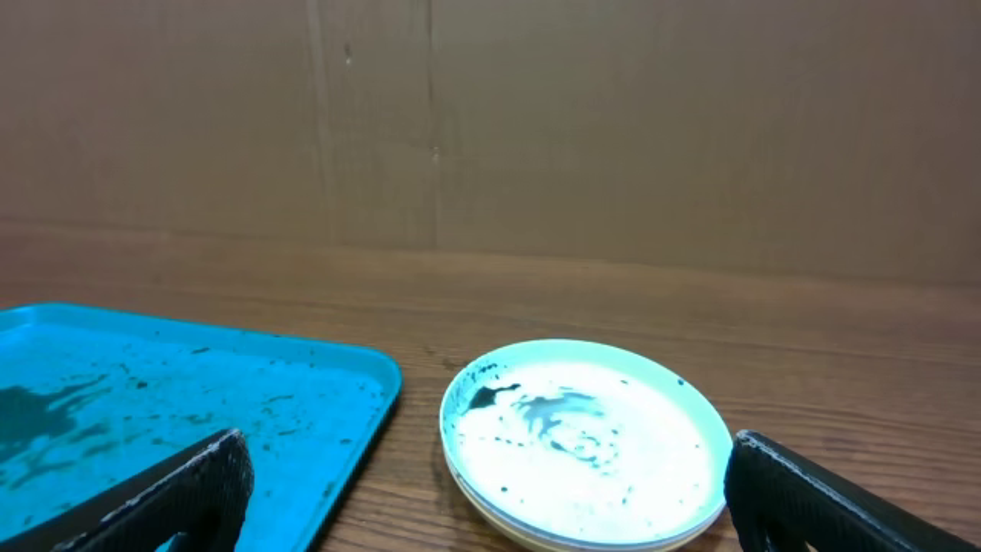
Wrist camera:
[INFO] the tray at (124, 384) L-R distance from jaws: left 28.6cm
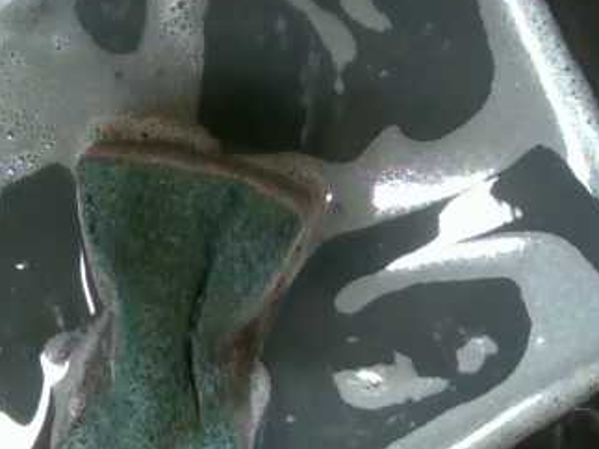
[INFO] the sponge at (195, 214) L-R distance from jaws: left 1.3cm
